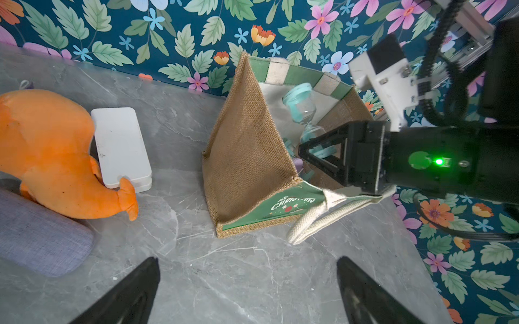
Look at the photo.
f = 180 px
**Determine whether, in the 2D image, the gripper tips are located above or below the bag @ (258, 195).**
below

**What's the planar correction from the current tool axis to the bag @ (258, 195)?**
right by 0.9 cm; down by 4.5 cm

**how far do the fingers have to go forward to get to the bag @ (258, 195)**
12.0 cm

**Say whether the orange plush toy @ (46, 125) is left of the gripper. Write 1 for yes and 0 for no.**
1

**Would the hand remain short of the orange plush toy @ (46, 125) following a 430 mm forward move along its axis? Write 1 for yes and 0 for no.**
0

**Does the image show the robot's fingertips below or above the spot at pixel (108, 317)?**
above

